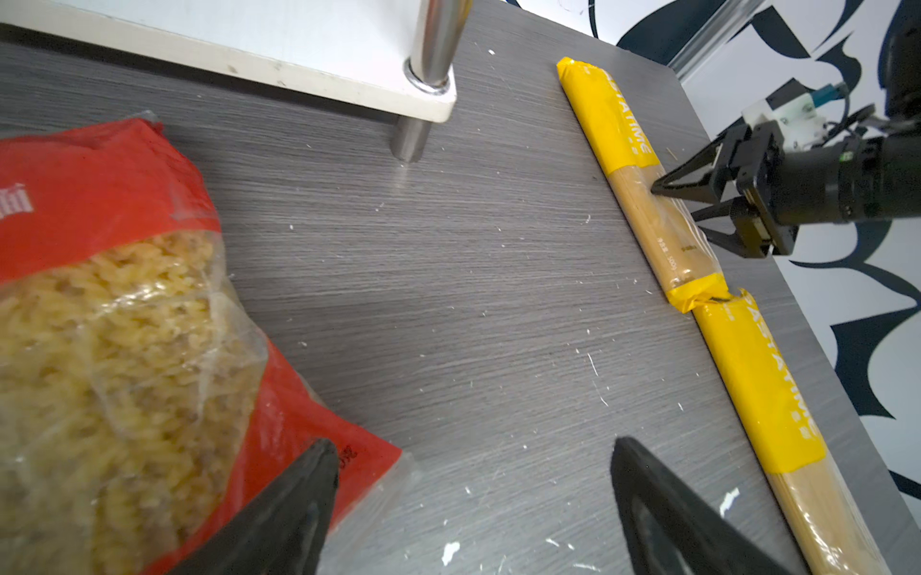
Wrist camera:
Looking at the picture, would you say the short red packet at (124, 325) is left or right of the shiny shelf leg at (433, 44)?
Left
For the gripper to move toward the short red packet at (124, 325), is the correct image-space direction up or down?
Up
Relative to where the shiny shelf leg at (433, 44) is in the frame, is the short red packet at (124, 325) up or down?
Down
